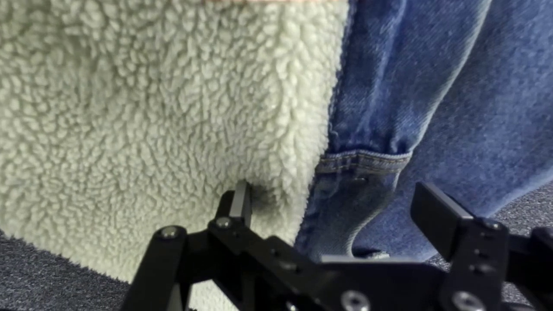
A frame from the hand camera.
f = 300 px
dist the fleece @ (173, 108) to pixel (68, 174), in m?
0.059 m.
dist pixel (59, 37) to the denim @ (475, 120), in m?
0.173 m.
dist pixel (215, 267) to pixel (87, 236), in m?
0.088 m.
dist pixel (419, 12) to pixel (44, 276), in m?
1.149 m.
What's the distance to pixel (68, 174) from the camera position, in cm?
13.2 cm.
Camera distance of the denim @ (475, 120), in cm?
13.7 cm.
